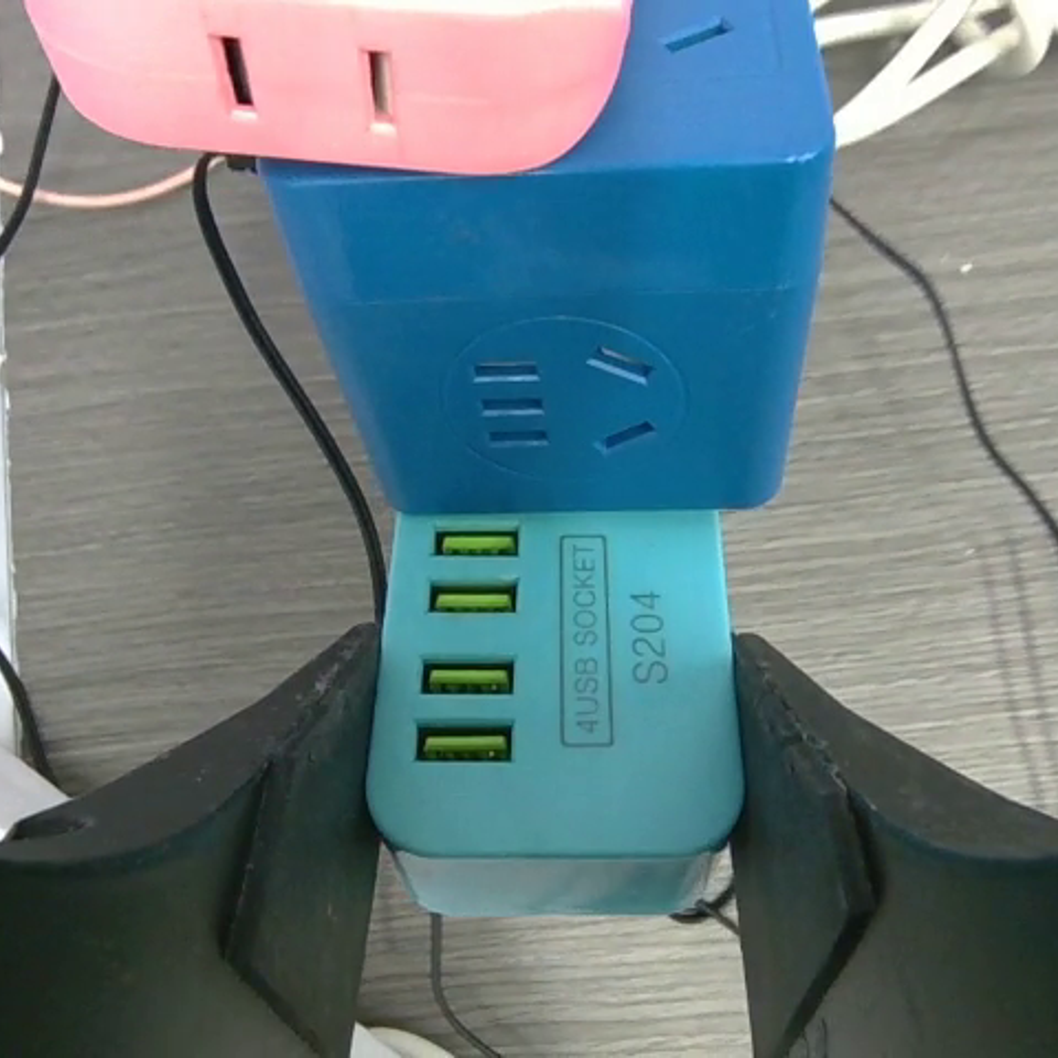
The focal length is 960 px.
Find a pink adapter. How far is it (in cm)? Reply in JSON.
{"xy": [441, 87], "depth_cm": 7.7}
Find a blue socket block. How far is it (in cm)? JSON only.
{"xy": [552, 759], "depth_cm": 11.8}
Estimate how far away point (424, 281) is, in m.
0.10
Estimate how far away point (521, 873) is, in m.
0.12
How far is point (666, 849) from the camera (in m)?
0.11
